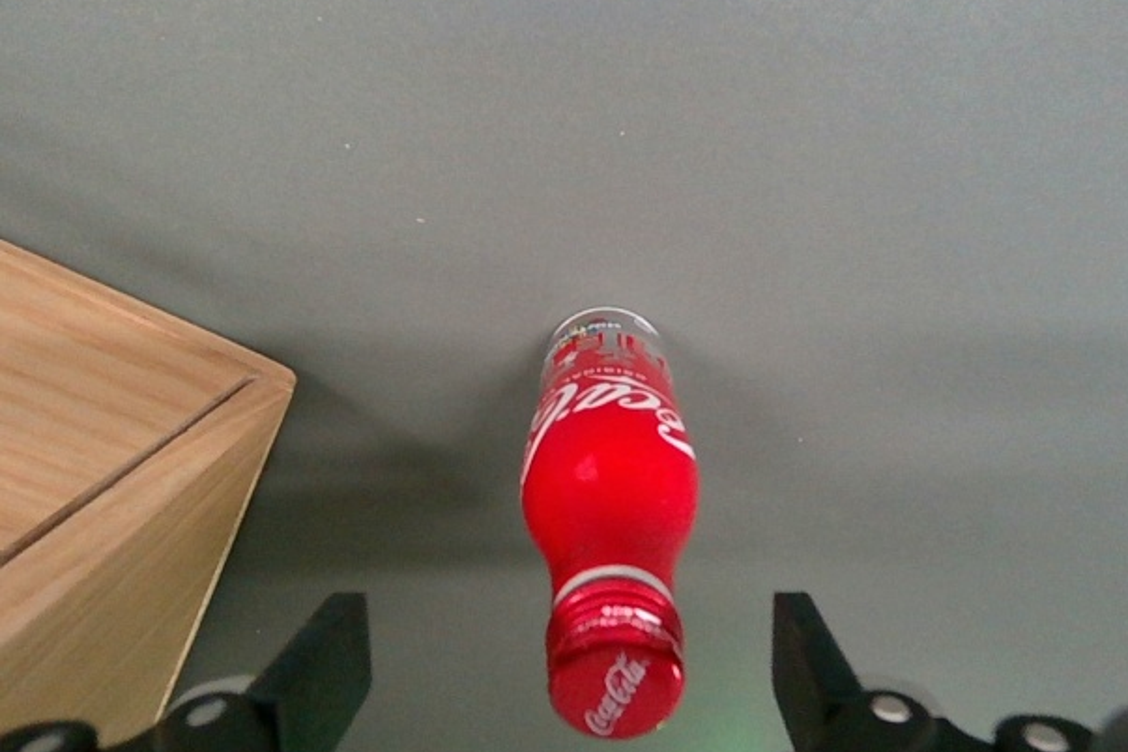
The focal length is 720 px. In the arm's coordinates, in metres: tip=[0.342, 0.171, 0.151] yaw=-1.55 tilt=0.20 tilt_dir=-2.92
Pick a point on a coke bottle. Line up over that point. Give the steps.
Coke bottle: pixel (608, 522)
Spot straight below the gripper: (562, 609)
Error right in the image ≈ 0.011 m
Error up in the image ≈ 0.008 m
Image right, in the arm's axes = (cos(yaw), sin(yaw)) = (cos(-1.55), sin(-1.55)) = (0.021, -1.000)
Image up, in the arm's axes = (-sin(yaw), cos(yaw)) = (1.000, 0.021)
Move = error right * image right + error up * image up = 0.011 * (0.021, -1.000) + 0.008 * (1.000, 0.021) = (0.008, -0.011) m
Target = tip + move = (0.342, 0.171) + (0.008, -0.011) = (0.350, 0.160) m
Length of the move = sqrt(0.008^2 + (-0.011)^2) = 0.014 m
Lined up before moving (within 0.02 m)? 0.014 < 0.02, so yes
